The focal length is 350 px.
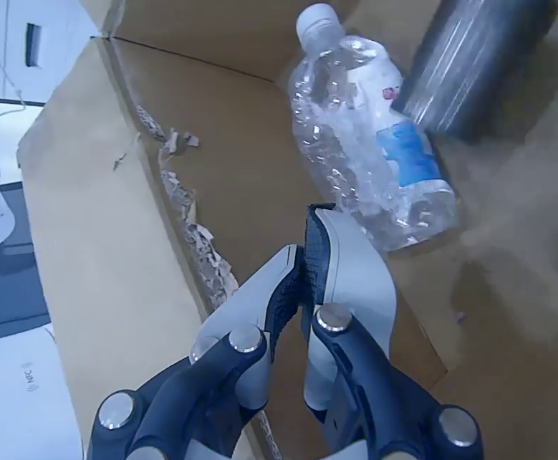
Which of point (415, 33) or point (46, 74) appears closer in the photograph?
point (415, 33)

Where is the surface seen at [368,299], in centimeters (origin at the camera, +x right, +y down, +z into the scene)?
(2.5, 2.1, 10.0)

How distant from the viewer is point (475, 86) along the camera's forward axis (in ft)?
0.553

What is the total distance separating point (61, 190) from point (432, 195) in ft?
0.805

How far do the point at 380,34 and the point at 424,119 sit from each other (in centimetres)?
11.0

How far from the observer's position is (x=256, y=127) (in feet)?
0.898

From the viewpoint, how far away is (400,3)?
0.241 m

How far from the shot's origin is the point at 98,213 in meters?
0.210

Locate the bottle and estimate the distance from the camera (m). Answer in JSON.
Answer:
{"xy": [369, 152], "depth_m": 0.233}

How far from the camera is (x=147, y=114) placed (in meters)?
0.212

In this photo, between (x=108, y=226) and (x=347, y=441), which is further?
(x=108, y=226)

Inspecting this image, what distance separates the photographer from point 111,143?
208 millimetres

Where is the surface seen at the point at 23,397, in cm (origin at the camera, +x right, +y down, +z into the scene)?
(-29.3, 19.4, 39.0)

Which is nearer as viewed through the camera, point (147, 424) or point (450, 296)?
point (147, 424)

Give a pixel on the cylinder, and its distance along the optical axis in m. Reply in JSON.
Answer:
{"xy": [478, 61], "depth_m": 0.162}

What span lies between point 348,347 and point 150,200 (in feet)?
0.463

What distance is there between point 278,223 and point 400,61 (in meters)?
0.151

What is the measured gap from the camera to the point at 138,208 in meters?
0.191

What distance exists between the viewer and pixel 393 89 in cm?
22.3
